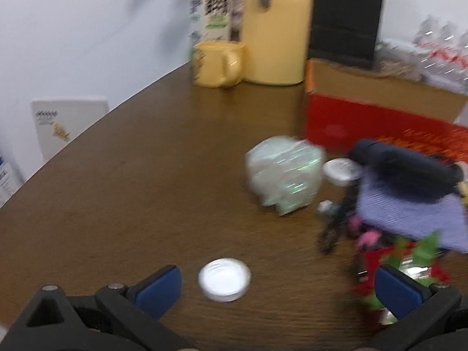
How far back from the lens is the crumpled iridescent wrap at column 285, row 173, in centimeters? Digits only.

23.1

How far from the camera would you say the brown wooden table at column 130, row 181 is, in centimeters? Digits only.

27.8

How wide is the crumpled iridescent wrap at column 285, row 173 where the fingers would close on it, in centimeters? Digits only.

6.2

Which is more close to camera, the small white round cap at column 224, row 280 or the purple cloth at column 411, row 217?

small white round cap

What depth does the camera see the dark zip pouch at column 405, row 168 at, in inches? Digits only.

8.3

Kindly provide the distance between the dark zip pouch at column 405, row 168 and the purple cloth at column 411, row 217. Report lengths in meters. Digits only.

0.039

